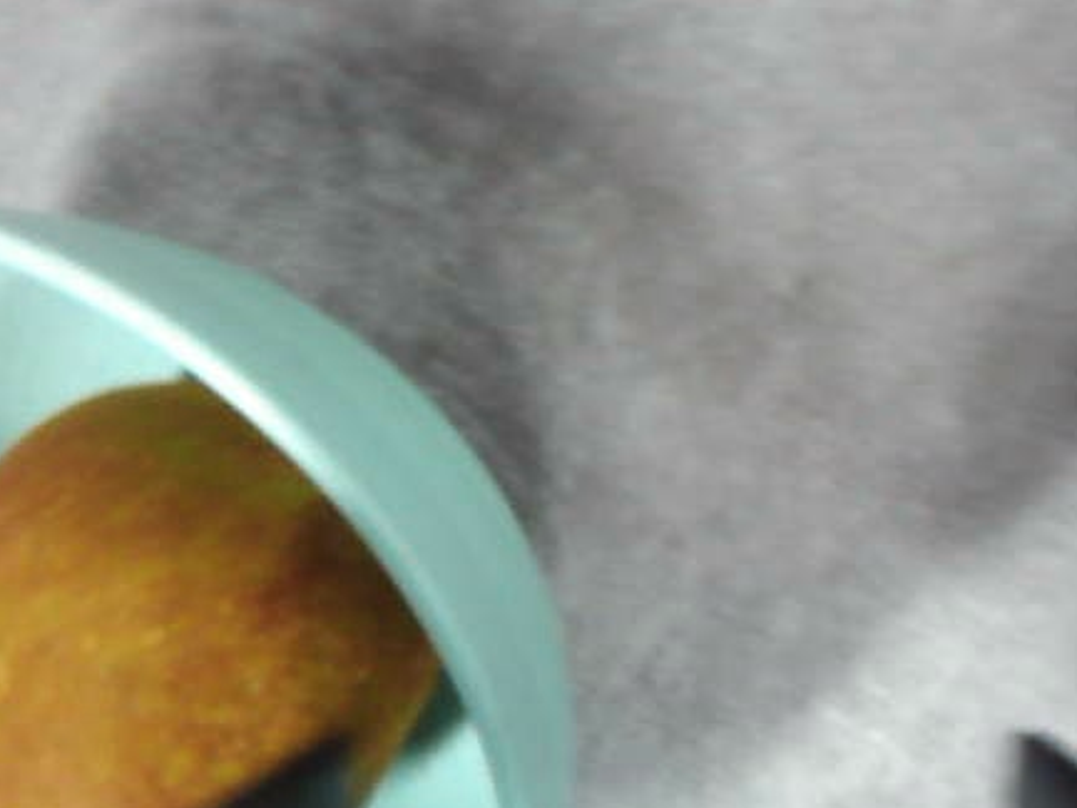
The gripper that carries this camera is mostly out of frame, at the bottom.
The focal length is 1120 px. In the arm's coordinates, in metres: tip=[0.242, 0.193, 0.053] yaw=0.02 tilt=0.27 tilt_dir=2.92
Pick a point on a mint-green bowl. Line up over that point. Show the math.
Mint-green bowl: at (483, 630)
Spot straight below the gripper: (738, 661)
Error right in the image ≈ -0.012 m
Error up in the image ≈ 0.025 m
Image right, in the arm's axes = (cos(yaw), sin(yaw)) = (cos(0.02), sin(0.02)) = (1.000, 0.020)
Image up, in the arm's axes = (-sin(yaw), cos(yaw)) = (-0.020, 1.000)
Move = error right * image right + error up * image up = -0.012 * (1.000, 0.020) + 0.025 * (-0.020, 1.000) = (-0.013, 0.025) m
Goal = tip + move = (0.242, 0.193) + (-0.013, 0.025) = (0.229, 0.218) m
Distance to move = sqrt((-0.013)^2 + 0.025^2) = 0.028 m
Lined up already (within 0.02 m)? 0.028 >= 0.02, so no
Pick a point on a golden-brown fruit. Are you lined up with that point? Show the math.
Golden-brown fruit: at (110, 655)
Spot straight below the gripper: (738, 661)
Error right in the image ≈ -0.050 m
Error up in the image ≈ 0.018 m
Image right, in the arm's axes = (cos(yaw), sin(yaw)) = (cos(0.02), sin(0.02)) = (1.000, 0.020)
Image up, in the arm's axes = (-sin(yaw), cos(yaw)) = (-0.020, 1.000)
Move = error right * image right + error up * image up = -0.050 * (1.000, 0.020) + 0.018 * (-0.020, 1.000) = (-0.050, 0.017) m
Goal = tip + move = (0.242, 0.193) + (-0.050, 0.017) = (0.192, 0.210) m
Distance to move = sqrt((-0.050)^2 + 0.017^2) = 0.053 m
Lined up (within 0.02 m)? 0.053 >= 0.02, so no
